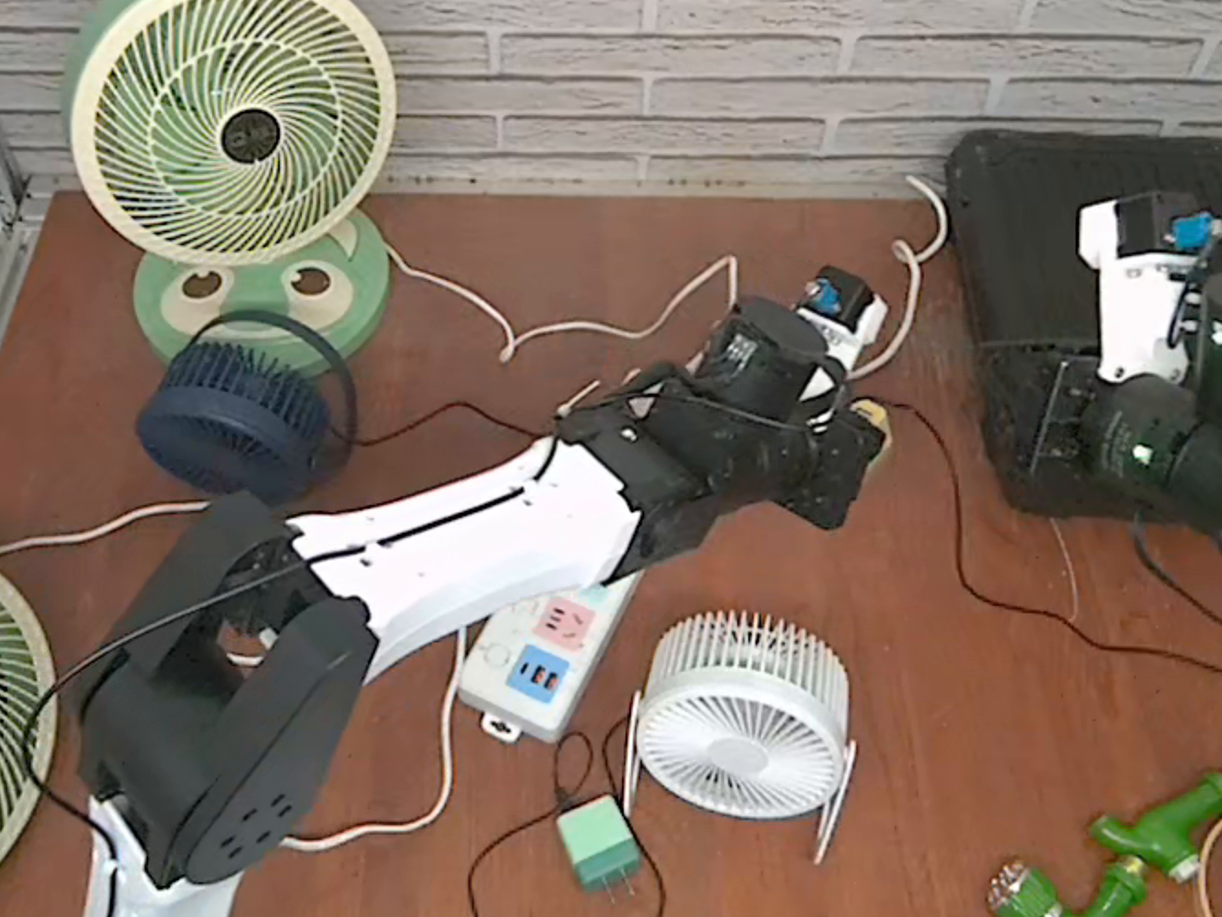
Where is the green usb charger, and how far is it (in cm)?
(599, 826), 85.0 cm
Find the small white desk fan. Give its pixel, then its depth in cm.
(745, 712), 78.7 cm
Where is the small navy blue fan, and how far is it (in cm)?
(220, 421), 92.0 cm
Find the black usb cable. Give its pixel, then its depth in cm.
(557, 815), 84.9 cm
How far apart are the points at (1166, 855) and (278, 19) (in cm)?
79.9
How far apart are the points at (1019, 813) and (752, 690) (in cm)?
23.6
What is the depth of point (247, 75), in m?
0.919
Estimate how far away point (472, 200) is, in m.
1.240
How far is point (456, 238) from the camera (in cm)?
120.0
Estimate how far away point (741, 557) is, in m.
0.997
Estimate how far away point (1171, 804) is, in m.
0.869
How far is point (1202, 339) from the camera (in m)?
0.559
